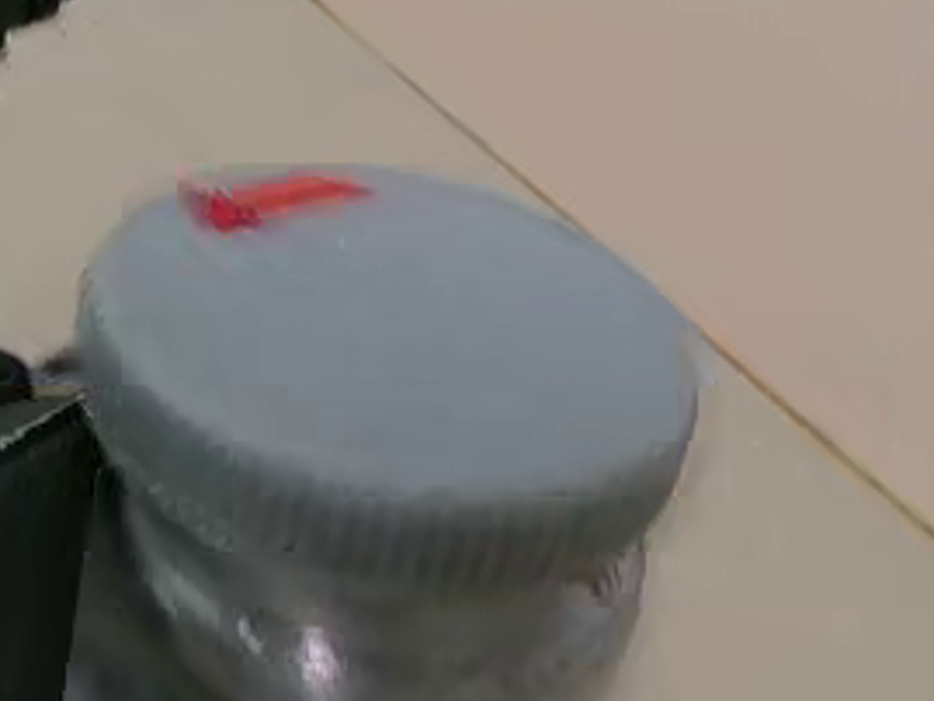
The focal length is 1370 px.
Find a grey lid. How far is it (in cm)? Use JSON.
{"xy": [404, 383], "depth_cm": 9.2}
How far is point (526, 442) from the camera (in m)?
0.09
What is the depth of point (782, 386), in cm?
41.5
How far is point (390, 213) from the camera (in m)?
0.11
